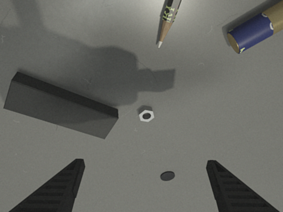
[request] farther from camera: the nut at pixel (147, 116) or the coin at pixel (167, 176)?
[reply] coin
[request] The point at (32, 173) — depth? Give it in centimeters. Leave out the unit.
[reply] 23.1
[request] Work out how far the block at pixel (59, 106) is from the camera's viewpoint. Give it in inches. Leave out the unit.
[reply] 6.5
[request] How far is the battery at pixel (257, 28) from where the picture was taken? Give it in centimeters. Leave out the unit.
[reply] 14.4
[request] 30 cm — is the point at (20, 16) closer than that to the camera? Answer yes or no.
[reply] yes
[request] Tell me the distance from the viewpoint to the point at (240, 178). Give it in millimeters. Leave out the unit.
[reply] 293
